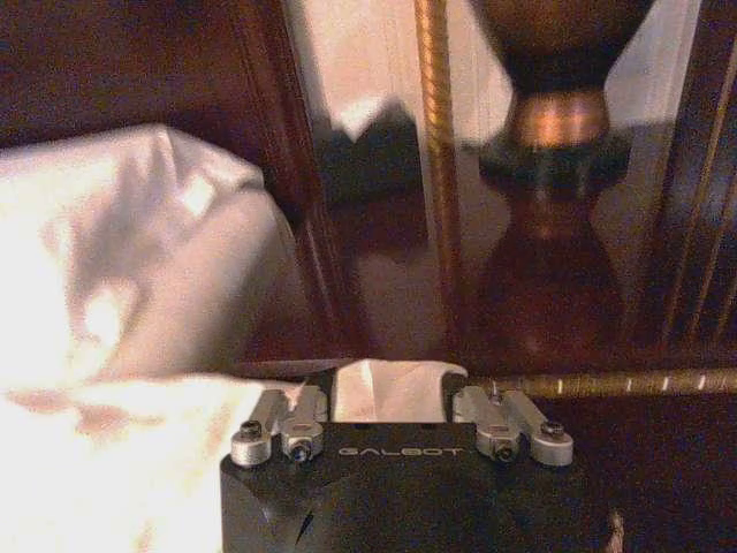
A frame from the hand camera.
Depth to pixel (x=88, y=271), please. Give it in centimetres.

46.8 cm

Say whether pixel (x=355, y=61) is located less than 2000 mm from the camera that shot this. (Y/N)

Y

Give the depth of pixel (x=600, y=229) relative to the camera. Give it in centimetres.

45.4 cm

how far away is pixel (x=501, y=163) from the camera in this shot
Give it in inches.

21.8 in

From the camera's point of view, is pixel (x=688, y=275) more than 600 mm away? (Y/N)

N

